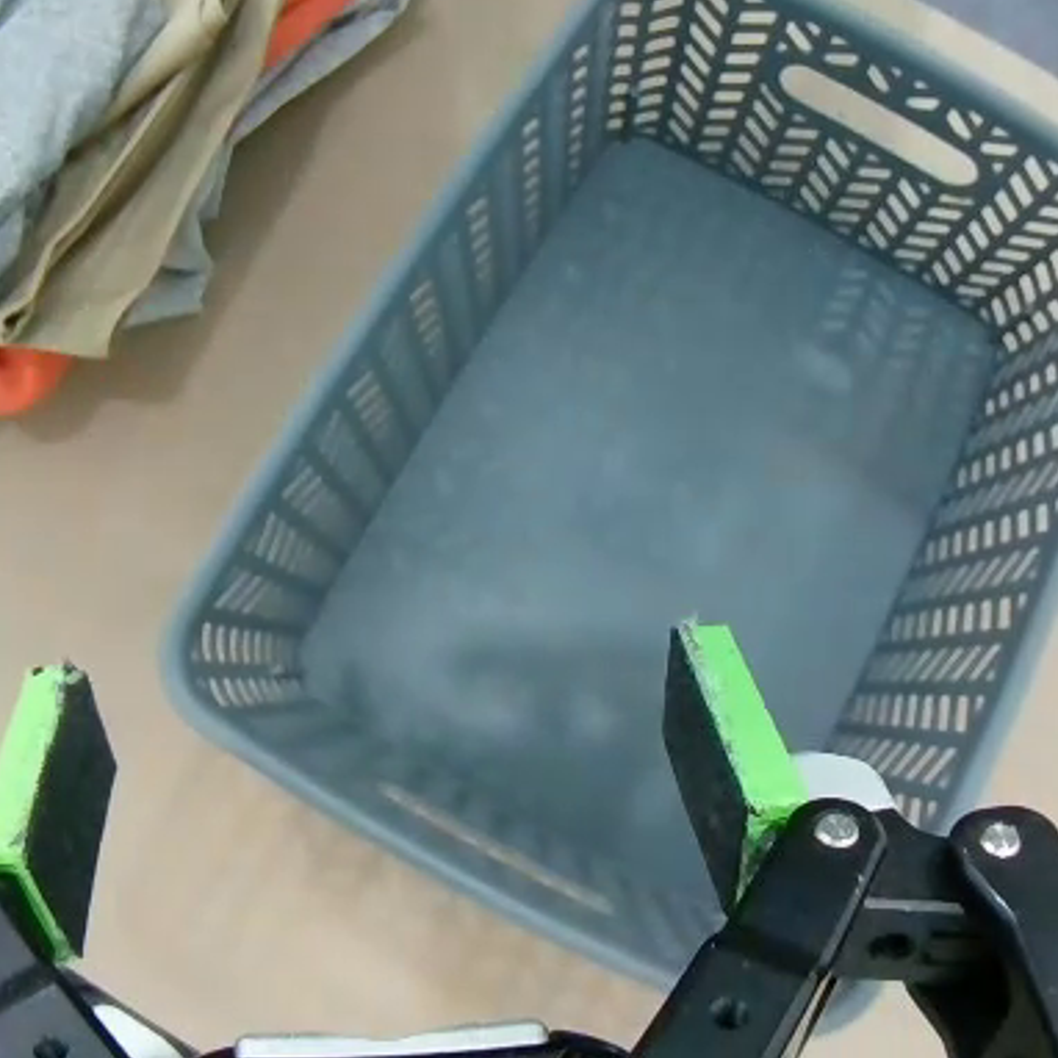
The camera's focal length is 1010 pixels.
Is the basket seen at 757,342 narrow enough for gripper fingers that max out at 150 millimeters? No
To sit in the horizontal centre of the image, should the basket seen at 757,342 move right or left? Left
